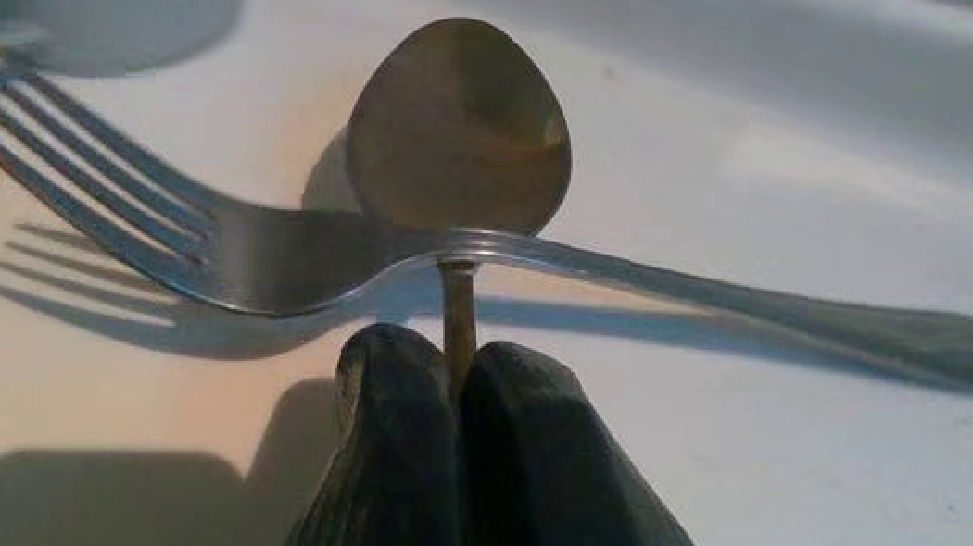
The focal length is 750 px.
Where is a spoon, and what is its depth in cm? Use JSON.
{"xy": [460, 128], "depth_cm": 14.2}
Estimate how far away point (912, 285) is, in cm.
16.0
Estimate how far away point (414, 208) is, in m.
0.136
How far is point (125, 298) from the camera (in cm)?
14.5
